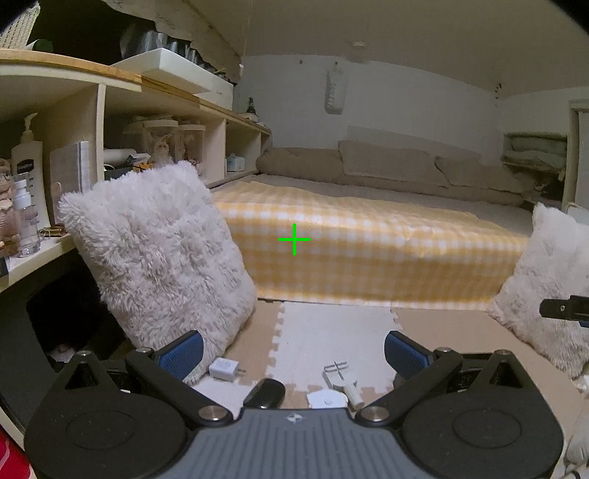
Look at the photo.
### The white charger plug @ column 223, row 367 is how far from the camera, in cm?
The depth is 44.5 centimetres.

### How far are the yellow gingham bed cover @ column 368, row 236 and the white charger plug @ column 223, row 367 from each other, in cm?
They're about 41.4 centimetres apart.

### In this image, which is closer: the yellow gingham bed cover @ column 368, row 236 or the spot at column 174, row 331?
The nearer one is the spot at column 174, row 331.

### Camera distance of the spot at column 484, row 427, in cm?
Its depth is about 4.6 centimetres.

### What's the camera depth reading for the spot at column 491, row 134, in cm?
Estimated at 166.4 centimetres.

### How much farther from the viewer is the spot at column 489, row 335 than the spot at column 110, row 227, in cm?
Close to 24.5 centimetres.

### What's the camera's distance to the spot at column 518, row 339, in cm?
It's about 53.3 centimetres away.

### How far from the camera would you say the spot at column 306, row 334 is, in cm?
Roughly 59.1 centimetres from the viewpoint.

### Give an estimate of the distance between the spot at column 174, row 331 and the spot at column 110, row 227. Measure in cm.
~18.7 centimetres

